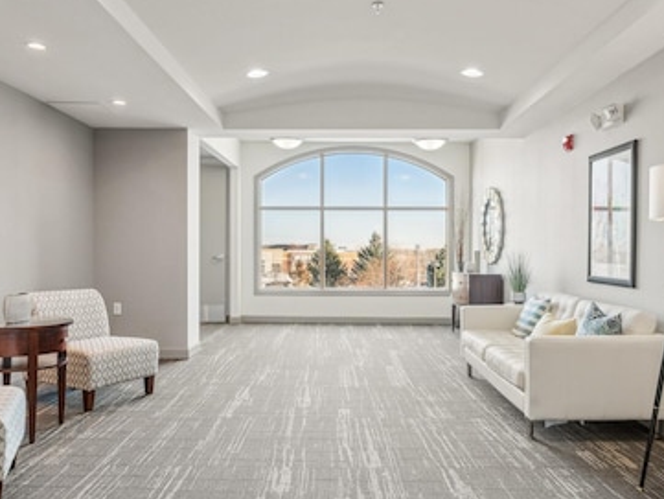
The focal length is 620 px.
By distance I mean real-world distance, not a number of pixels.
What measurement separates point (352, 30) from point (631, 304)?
282 centimetres

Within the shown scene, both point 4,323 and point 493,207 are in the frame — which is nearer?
point 4,323

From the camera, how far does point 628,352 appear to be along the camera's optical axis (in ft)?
12.6

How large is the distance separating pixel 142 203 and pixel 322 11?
10.9 feet

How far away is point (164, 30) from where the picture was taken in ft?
13.9

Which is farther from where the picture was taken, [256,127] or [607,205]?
[256,127]

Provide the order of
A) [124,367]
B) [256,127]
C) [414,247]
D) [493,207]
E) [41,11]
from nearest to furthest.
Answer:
[41,11], [124,367], [256,127], [493,207], [414,247]

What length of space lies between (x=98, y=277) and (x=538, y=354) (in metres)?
4.66

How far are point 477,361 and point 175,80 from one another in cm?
336

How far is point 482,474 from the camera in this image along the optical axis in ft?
11.0

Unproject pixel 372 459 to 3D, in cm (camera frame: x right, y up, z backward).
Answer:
(24, -122, -359)

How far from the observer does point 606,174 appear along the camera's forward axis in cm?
490

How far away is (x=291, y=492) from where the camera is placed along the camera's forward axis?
10.2ft

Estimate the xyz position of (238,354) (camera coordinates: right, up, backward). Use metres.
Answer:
(-1.05, -1.19, -7.01)

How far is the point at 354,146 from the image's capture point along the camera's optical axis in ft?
32.1

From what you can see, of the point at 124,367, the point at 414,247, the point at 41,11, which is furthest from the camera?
the point at 414,247

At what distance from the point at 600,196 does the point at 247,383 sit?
133 inches

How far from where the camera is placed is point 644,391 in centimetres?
384

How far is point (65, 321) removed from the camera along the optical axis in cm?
428

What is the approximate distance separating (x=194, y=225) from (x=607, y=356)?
450 centimetres

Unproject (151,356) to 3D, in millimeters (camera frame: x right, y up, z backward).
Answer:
(-1458, -867, -5043)

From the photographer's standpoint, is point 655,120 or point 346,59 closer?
point 655,120

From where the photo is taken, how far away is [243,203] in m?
9.81
